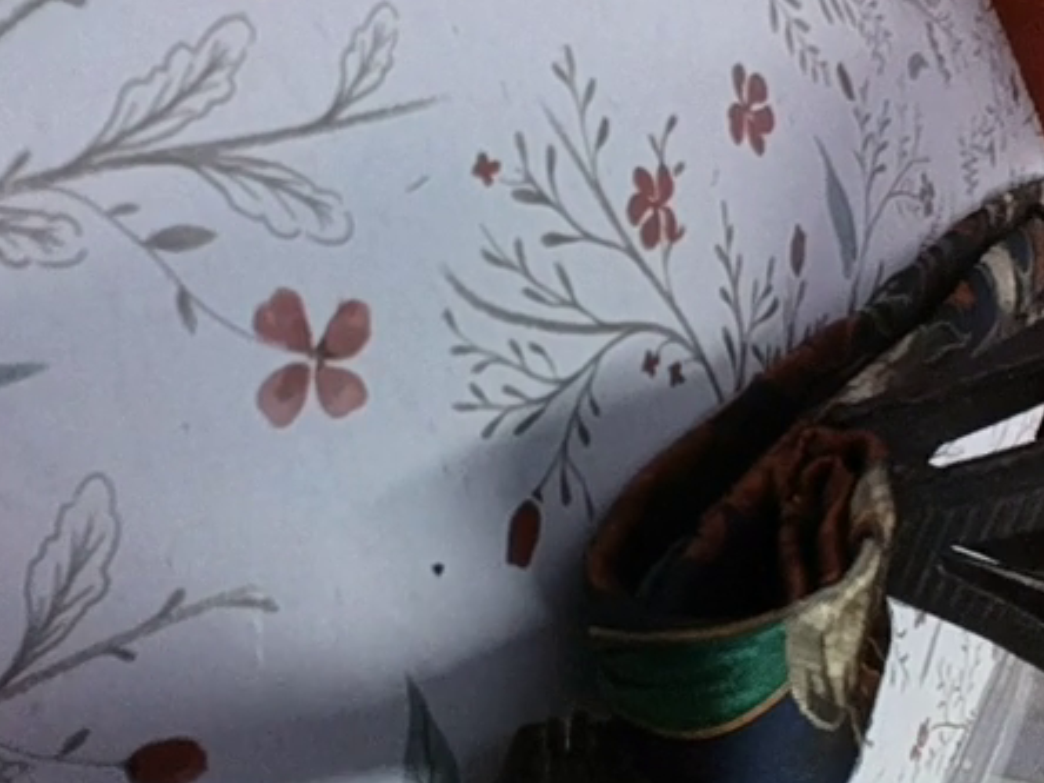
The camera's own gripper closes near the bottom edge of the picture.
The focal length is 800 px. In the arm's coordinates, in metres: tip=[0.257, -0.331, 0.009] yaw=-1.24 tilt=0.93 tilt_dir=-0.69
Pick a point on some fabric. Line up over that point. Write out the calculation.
Fabric: pixel (739, 560)
Going straight down, the gripper lands at: (569, 754)
Gap right in the image ≈ 0.025 m
Gap up in the image ≈ 0.023 m
Image right, in the arm's axes = (cos(yaw), sin(yaw)) = (cos(-1.24), sin(-1.24)) = (0.325, -0.946)
Image up, in the arm's axes = (-sin(yaw), cos(yaw)) = (0.946, 0.325)
Move = gap right × image right + gap up × image up = 0.025 × (0.325, -0.946) + 0.023 × (0.946, 0.325) = (0.030, -0.016) m
Goal = tip + move = (0.257, -0.331) + (0.030, -0.016) = (0.287, -0.347) m
Distance to move = √(0.030² + (-0.016)²) = 0.034 m
Lined up already (within 0.02 m)? 0.034 ≥ 0.02, so no
